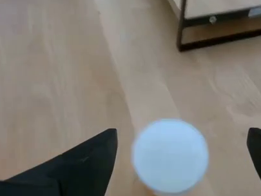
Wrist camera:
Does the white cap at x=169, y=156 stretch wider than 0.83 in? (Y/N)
Y

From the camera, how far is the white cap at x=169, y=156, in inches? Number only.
4.7

